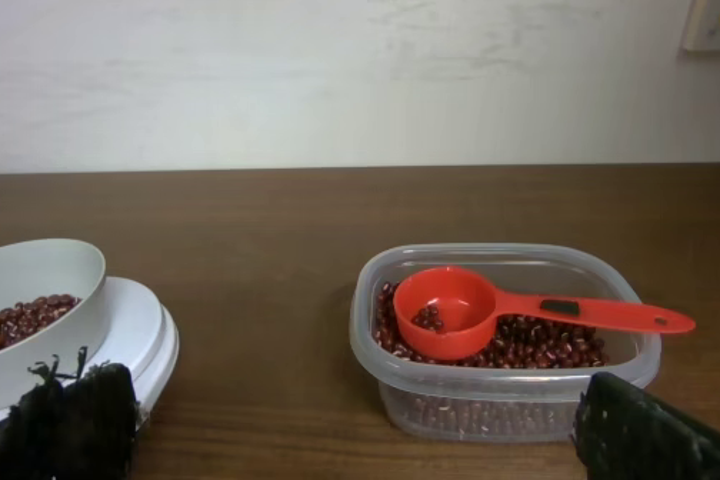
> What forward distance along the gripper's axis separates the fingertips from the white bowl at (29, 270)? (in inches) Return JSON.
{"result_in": 8.1}
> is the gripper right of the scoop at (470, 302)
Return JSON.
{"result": false}
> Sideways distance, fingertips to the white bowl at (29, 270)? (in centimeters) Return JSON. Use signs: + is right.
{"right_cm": -23.7}
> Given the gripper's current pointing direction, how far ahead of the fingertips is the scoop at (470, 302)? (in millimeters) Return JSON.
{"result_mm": 167}
